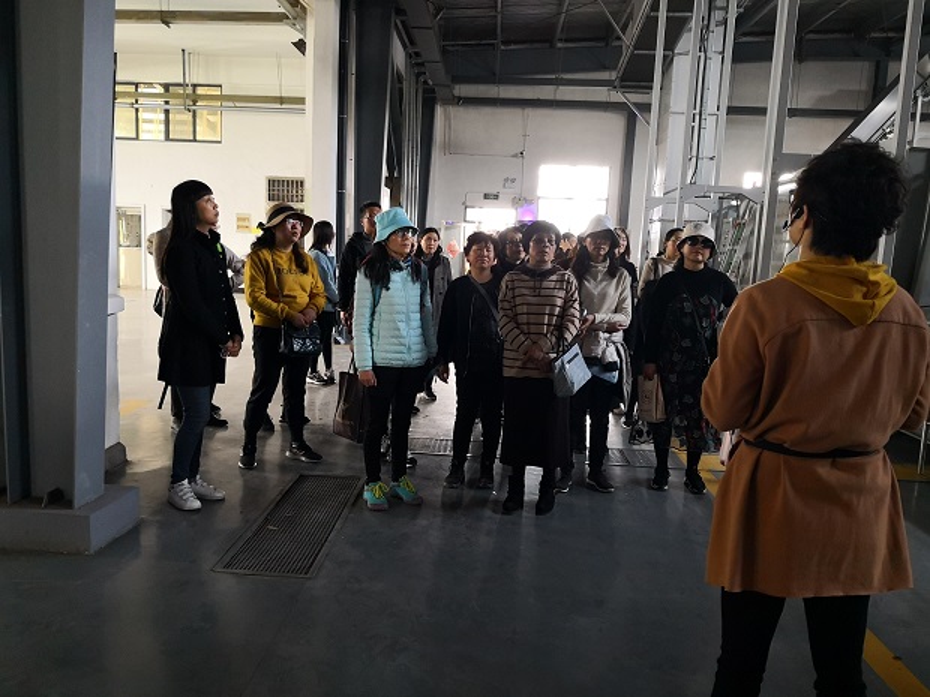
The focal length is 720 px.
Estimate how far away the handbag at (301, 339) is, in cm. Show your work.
Edge pixels: (281, 339), (321, 339)
Real size ≈ 24.5 cm
Size in the image = 321 − 281 = 40 px
Distance = focal length × real size / size in the image = 720 × 24.5 / 40 = 441.0 cm
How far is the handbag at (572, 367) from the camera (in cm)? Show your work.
Edge pixels: (572, 344), (572, 396)
Real size ≈ 27.3 cm
Size in the image = 396 − 344 = 52 px
Distance = focal length × real size / size in the image = 720 × 27.3 / 52 = 378.0 cm
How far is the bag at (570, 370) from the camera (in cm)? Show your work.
Edge pixels: (572, 345), (571, 396)
Real size ≈ 26.9 cm
Size in the image = √((572 − 571)² + (396 − 345)²) = 51 px
Distance = focal length × real size / size in the image = 720 × 26.9 / 51 = 379.8 cm
